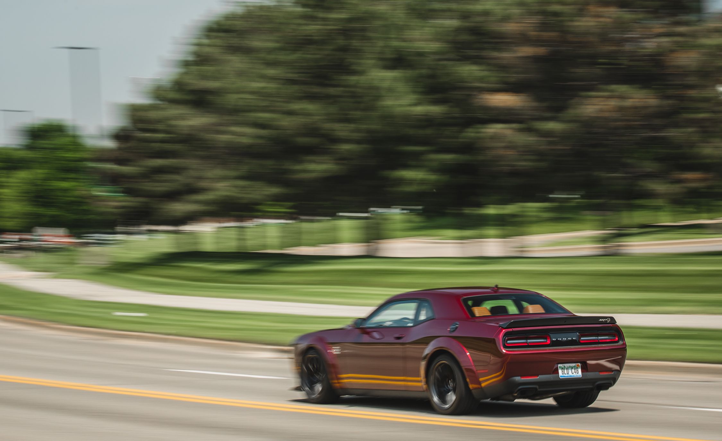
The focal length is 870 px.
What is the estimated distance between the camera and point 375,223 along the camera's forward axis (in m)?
34.5

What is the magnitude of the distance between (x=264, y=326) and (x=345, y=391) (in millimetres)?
9113

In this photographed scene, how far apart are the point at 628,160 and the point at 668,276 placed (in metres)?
6.09

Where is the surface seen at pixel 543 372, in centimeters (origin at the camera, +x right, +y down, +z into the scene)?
(165, 137, 788)

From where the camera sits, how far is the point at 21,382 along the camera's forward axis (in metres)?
12.3

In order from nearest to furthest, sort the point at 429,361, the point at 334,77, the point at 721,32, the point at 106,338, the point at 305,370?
the point at 429,361, the point at 305,370, the point at 106,338, the point at 721,32, the point at 334,77

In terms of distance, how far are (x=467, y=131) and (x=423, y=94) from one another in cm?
205

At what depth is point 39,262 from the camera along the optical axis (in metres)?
41.2

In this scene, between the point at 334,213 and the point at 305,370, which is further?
the point at 334,213

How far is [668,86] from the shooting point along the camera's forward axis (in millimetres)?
25906

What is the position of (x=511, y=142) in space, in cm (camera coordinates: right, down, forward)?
(452, -233, 2619)

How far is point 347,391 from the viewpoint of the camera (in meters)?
9.73

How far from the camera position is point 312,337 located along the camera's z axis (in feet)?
33.8

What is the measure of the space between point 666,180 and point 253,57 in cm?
1510

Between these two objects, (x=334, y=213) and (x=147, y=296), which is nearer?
(x=147, y=296)

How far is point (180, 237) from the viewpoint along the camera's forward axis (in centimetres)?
4803

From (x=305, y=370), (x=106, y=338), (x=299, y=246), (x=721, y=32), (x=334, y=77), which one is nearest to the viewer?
(x=305, y=370)

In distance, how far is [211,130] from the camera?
32406 mm

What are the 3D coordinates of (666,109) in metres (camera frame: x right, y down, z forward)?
(9.03, -3.29, 25.75)

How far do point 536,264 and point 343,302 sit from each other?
6012mm

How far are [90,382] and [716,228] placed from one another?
72.7 feet

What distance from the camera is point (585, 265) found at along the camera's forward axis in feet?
79.0

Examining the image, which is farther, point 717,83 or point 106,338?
point 717,83
